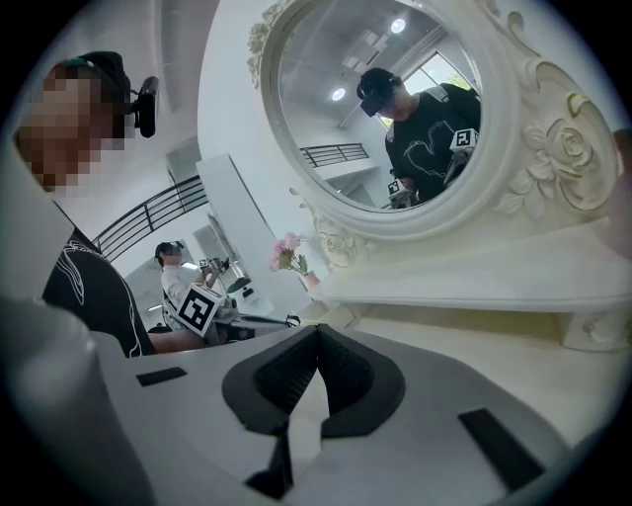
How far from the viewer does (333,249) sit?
438 mm

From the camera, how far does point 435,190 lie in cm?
20.1

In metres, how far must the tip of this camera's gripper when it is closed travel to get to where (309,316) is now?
0.377

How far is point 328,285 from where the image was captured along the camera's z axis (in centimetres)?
45.3

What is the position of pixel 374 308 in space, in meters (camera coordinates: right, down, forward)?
(0.155, 0.151, 0.366)

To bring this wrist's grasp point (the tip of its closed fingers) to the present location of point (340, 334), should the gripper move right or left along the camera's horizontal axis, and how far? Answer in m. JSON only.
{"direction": "right", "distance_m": 0.023}

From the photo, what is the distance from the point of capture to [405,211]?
0.249 m

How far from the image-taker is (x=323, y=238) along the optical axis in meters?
0.481

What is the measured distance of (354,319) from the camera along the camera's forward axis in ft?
1.196

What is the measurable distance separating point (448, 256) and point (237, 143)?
3.586 ft

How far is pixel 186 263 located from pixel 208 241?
2.083ft

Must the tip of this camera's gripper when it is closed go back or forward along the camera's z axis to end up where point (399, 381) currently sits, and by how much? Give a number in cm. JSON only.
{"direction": "back", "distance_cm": 6.2}

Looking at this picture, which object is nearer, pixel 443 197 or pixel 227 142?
pixel 443 197

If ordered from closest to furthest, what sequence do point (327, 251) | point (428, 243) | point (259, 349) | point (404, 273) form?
1. point (259, 349)
2. point (428, 243)
3. point (404, 273)
4. point (327, 251)

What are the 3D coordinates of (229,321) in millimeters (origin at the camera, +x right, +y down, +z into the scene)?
(-143, 116, 214)

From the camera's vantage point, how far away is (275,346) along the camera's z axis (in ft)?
0.245

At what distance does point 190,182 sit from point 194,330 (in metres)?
4.027

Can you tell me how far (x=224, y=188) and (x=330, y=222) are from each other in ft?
2.913

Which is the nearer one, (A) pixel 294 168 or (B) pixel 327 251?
(A) pixel 294 168

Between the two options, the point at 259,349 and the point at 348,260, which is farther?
the point at 348,260

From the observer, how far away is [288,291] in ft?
3.131

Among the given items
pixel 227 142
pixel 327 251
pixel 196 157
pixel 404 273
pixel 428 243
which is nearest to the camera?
pixel 428 243

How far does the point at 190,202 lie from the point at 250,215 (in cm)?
296.5

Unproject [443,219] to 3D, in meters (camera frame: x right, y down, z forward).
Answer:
(0.197, -0.049, 0.186)

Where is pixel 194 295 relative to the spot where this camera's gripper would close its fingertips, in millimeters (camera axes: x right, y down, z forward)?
(-187, 18, 88)

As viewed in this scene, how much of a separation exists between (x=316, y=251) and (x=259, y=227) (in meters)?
0.510

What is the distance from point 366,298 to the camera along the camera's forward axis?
26.5cm
